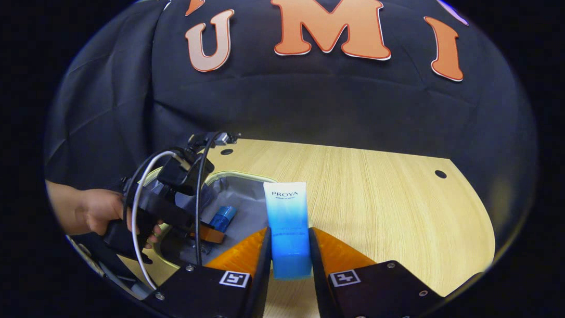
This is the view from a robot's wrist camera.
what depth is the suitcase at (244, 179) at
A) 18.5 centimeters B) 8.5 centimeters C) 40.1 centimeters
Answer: C
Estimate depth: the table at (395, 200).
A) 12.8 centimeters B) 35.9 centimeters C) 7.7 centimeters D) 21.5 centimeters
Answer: B
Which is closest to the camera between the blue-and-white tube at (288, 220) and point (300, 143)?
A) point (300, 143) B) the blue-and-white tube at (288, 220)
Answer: B
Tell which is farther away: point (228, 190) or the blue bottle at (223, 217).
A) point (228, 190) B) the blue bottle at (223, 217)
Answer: A
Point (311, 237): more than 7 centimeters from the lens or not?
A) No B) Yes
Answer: B
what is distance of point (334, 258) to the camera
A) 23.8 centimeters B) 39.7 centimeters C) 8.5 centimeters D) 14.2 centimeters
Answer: C
